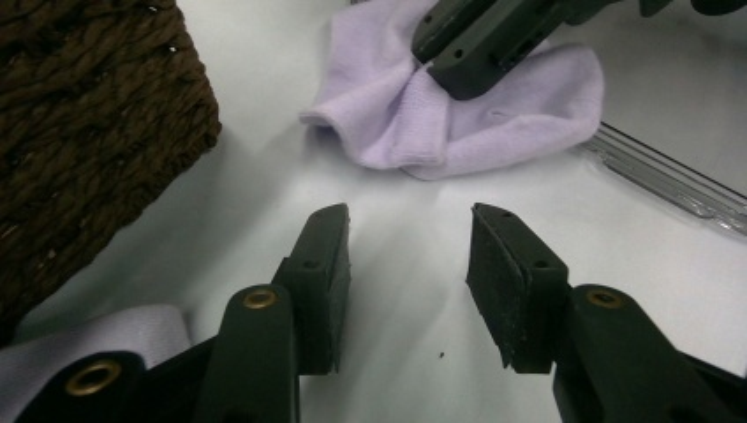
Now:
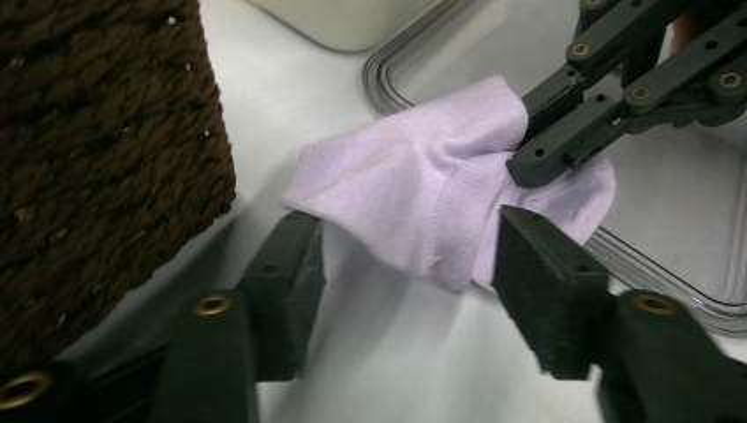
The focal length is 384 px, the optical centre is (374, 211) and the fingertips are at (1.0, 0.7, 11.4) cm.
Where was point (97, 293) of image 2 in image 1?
[83, 227]
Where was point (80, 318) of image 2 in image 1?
[66, 251]
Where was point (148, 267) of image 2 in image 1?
[135, 201]
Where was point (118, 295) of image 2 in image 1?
[105, 229]
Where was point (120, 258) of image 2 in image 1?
[99, 188]
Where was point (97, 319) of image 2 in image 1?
[87, 254]
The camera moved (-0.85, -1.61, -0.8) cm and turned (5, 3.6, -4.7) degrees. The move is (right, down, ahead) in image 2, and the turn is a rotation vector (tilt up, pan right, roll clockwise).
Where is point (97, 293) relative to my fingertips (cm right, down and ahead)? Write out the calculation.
Same point in image 1: (83, 227)
Lens distortion: small
With the camera's turn undone = (83, 227) rotated by (-5, -3.6, 4.7) degrees = (40, 236)
Disparity in x = 40 - 97 = -57 px
Pixels from centre = 40 - 374 = -334 px
Depth = (focal length · move right - pixels from centre · move ahead) / disparity = (384 · (-0.85) - (-334) · (-0.8)) / (-57) = (-326.4 - 267.2) / (-57) = -593.6 / (-57) = 10.4 cm
Right of the camera = (x - centre x) · depth / focal length = (97 - 374) · 10.4 / 384 = -7.5 cm
Down from the camera = (y - centre y) · depth / focal length = (293 - 211) · 10.4 / 384 = 2.2 cm
Offset = (right, down, depth) - fingertips = (-7.5, 2.2, 10.4) - (1.0, 0.7, 11.4) = (-8.5, 1.5, -1.0) cm
Is that point where the fingertips would close? no
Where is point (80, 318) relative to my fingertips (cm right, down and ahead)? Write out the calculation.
Same point in image 1: (66, 251)
Lens distortion: small
With the camera's turn undone = (66, 251) rotated by (-5, -3.6, 4.7) degrees = (17, 260)
Disparity in x = 17 - 80 = -63 px
Pixels from centre = 17 - 374 = -357 px
Depth = (focal length · move right - pixels from centre · move ahead) / disparity = (384 · (-0.85) - (-357) · (-0.8)) / (-63) = (-326.4 - 285.6) / (-63) = -612 / (-63) = 9.7 cm
Right of the camera = (x - centre x) · depth / focal length = (80 - 374) · 9.7 / 384 = -7.4 cm
Down from the camera = (y - centre y) · depth / focal length = (318 - 211) · 9.7 / 384 = 2.7 cm
Offset = (right, down, depth) - fingertips = (-7.4, 2.7, 9.7) - (1.0, 0.7, 11.4) = (-8.4, 2.0, -1.7) cm
Is that point where the fingertips would close? no
